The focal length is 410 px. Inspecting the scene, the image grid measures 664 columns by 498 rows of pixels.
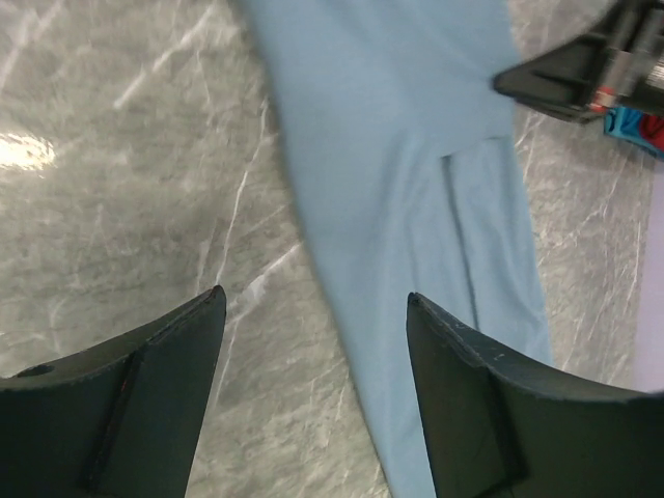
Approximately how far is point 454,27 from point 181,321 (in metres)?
0.346

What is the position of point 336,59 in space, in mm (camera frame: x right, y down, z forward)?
(4, -130, 274)

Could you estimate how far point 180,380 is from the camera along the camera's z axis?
0.107 meters

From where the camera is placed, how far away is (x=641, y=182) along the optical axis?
63.5 cm

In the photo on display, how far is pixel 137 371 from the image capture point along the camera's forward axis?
8.3 cm

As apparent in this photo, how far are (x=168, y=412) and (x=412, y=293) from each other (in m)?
0.238

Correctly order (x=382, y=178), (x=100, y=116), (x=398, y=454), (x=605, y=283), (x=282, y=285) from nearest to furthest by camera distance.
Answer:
(x=100, y=116) < (x=282, y=285) < (x=382, y=178) < (x=398, y=454) < (x=605, y=283)

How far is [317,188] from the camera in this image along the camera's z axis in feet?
0.929

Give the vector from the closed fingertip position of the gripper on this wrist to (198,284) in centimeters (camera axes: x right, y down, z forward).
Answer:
(-7.3, 0.2, 9.4)

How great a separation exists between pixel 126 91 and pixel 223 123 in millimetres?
54

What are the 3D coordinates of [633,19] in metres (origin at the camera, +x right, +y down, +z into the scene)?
(0.243, -0.186, 0.323)

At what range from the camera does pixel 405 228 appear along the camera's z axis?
0.328 meters

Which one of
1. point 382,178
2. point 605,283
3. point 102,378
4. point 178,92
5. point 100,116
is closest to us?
point 102,378

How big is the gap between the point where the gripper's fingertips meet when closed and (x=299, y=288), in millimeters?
136

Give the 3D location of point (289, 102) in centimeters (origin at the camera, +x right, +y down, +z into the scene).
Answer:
(-2.6, -9.7, 26.2)

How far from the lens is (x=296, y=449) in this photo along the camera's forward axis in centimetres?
29.8

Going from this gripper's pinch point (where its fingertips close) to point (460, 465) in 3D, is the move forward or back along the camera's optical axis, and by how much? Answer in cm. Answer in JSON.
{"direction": "back", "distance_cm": 6.1}

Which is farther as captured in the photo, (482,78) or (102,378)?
(482,78)

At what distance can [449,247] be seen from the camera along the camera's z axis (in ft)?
1.207

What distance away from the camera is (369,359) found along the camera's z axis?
32.7 centimetres

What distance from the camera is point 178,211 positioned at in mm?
231

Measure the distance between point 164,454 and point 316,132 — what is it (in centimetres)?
22.2

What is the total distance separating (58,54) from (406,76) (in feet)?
0.743

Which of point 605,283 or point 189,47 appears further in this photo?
point 605,283

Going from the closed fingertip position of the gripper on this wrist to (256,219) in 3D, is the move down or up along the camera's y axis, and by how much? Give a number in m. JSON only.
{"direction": "up", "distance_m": 0.038}

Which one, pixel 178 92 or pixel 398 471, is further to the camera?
pixel 398 471

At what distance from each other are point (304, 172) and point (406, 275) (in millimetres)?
124
